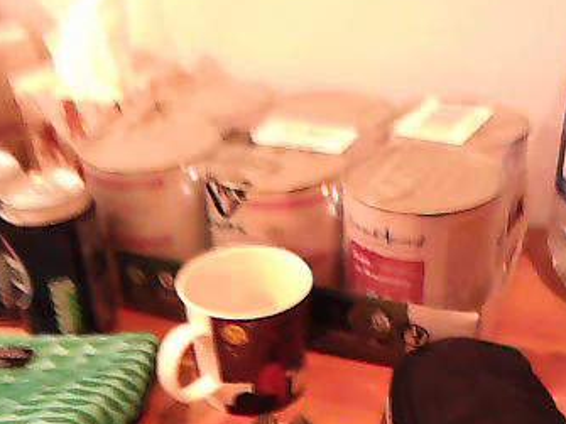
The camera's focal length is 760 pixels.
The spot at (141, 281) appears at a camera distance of 22.2 in.
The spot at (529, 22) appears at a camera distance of 23.6 in.
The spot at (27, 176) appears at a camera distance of 21.0 in.
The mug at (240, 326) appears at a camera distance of 17.0 in.
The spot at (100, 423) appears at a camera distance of 15.8 in.
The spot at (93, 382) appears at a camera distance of 17.3 in.
